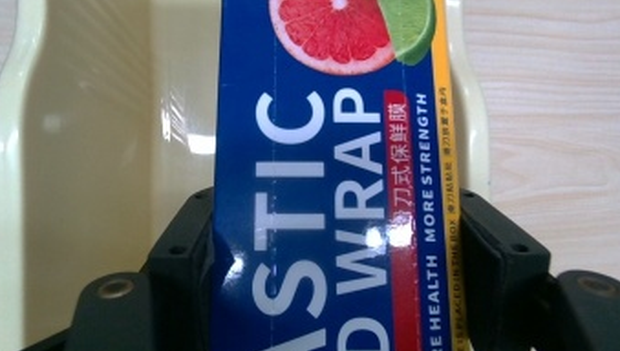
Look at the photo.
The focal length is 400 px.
[request] distance from camera to point (498, 42) in m?
[reply] I'd estimate 0.326 m.
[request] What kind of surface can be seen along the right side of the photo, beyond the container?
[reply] A pale wood-grain surface
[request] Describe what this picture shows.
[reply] A dark gripper is around a blue box of plastic wrap with pictures of citrus fruit on it, above a cream-coloured container.
[request] depth from camera for the plastic wrap box located at (326, 196)
Answer in m.
[reply] The depth is 0.086 m.
[request] Nearer to camera: the bin located at (88, 134), or point (311, 79)?
[reply] Closer: point (311, 79)
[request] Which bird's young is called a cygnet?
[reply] A cygnet is a young swan.
[request] Is point (419, 212) nearer to the camera than point (469, 112), or the other way round?
[reply] point (419, 212)
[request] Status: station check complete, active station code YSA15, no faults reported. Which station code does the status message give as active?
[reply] The active station code is YSA15.
